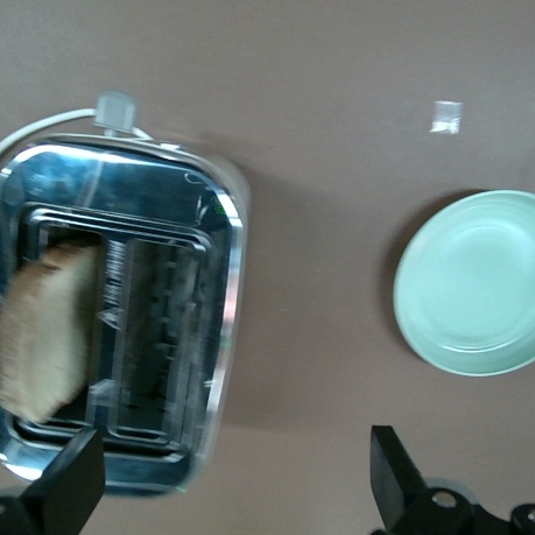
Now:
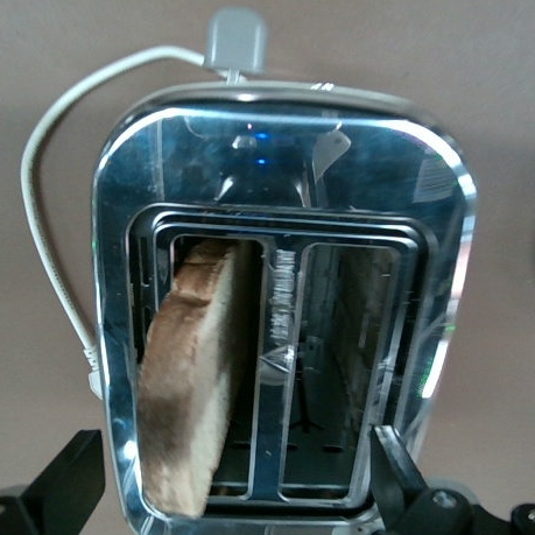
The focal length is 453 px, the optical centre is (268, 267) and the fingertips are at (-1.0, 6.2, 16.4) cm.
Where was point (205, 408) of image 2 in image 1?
[51, 343]
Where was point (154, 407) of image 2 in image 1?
[4, 323]
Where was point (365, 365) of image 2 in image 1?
[180, 337]
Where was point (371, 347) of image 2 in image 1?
[182, 322]
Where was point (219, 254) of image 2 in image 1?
[82, 245]
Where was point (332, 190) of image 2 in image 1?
[145, 205]
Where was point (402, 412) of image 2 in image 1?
[201, 370]
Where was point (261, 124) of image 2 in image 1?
[105, 160]
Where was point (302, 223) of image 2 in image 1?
[130, 225]
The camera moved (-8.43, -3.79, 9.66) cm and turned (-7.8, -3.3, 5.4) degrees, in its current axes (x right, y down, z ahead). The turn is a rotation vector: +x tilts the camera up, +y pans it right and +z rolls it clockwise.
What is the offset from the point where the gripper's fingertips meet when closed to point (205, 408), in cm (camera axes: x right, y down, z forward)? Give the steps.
Same point in image 1: (51, 343)
Lens distortion: small
Without the rotation = (51, 343) rotated by (7.8, 3.3, -5.4) degrees = (90, 298)
Shift in x = 90 - 205 = -115 px
Pixels from centre = 90 - 268 = -178 px
Depth = (focal length · move right - pixels from centre · move ahead) / shift = (453 · (-8.43) - (-178) · 9.66) / (-115) = (-3818.79 - (-1719.48)) / (-115) = -2099.31 / (-115) = 18.3 cm
Right of the camera = (x - centre x) · depth / focal length = (205 - 268) · 18.3 / 453 = -2.5 cm
Down from the camera = (y - centre y) · depth / focal length = (408 - 267) · 18.3 / 453 = 5.7 cm
Offset = (right, down, depth) - fingertips = (-2.5, 5.7, 18.3) - (-1.0, 6.2, 16.4) = (-1.5, -0.5, 1.9) cm
Would the fingertips close on that exact spot? no
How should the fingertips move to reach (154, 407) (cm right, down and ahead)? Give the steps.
Same point in image 1: (4, 323)
Lens distortion: small
Without the rotation = (4, 323) rotated by (7.8, 3.3, -5.4) degrees = (44, 283)
Shift in y = 283 - 407 = -124 px
Pixels from centre = 283 - 267 = 16 px
Depth = (focal length · move down - pixels from centre · move ahead) / shift = (453 · (-3.79) - 16 · 9.66) / (-124) = (-1716.87 - 154.56) / (-124) = -1871.43 / (-124) = 15.1 cm
Right of the camera = (x - centre x) · depth / focal length = (154 - 268) · 15.1 / 453 = -3.8 cm
Down from the camera = (y - centre y) · depth / focal length = (407 - 267) · 15.1 / 453 = 4.7 cm
Offset = (right, down, depth) - fingertips = (-3.8, 4.7, 15.1) - (-1.0, 6.2, 16.4) = (-2.8, -1.5, -1.3) cm
Would the fingertips close on that exact spot? maybe
